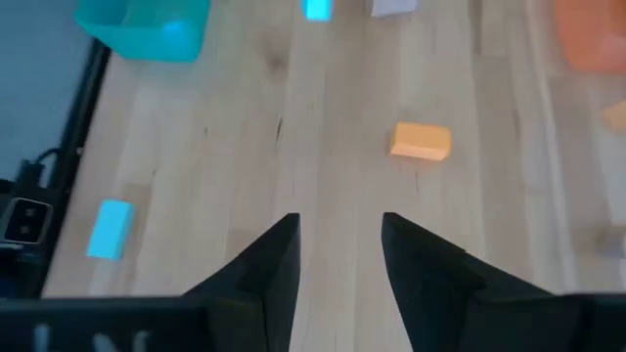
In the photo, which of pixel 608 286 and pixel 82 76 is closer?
pixel 608 286

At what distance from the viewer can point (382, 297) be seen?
0.334m

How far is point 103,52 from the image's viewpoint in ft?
1.333

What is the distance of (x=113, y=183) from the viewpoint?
367 millimetres

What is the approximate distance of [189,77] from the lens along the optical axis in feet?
1.329

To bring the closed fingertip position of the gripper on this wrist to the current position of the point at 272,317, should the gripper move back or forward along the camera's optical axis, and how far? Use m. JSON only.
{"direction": "back", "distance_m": 0.046}

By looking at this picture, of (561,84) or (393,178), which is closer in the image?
(393,178)

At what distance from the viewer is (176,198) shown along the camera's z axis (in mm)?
363

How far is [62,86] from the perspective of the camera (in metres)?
0.389

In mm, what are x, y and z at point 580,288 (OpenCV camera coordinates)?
(287, 120, 334)

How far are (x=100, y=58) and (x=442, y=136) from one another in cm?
43.4

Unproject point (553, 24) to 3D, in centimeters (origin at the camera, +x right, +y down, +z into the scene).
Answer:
(32.7, -20.4, 42.4)

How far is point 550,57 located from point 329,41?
29.0 cm

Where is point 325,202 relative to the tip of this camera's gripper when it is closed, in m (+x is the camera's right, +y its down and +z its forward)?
(0.005, 0.012, 0.252)

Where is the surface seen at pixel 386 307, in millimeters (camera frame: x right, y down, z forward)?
(79, 137, 331)

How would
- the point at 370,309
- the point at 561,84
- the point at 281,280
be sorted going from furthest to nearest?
the point at 561,84 → the point at 370,309 → the point at 281,280

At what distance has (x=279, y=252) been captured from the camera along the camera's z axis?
7.4cm

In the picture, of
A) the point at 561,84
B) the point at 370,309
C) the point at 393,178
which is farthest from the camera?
the point at 561,84

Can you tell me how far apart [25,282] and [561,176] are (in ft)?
1.969

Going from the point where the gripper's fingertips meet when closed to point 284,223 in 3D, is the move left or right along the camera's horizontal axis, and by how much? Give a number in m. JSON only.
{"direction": "left", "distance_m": 0.019}

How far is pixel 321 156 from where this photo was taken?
14.81 inches

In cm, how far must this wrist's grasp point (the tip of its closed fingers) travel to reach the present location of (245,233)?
26.1

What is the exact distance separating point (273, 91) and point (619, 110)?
41.4cm

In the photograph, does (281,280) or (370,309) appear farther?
(370,309)

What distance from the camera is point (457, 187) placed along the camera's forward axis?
36.5cm

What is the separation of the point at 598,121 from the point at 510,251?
8.08 inches
